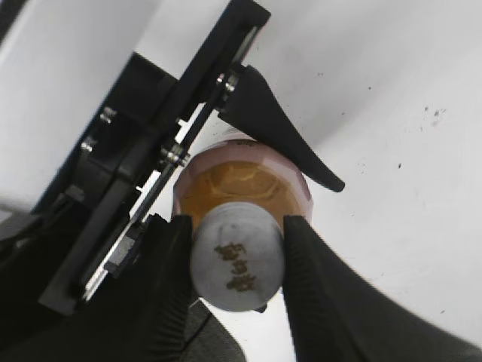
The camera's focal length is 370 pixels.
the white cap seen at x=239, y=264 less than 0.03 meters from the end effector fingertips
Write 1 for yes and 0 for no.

1

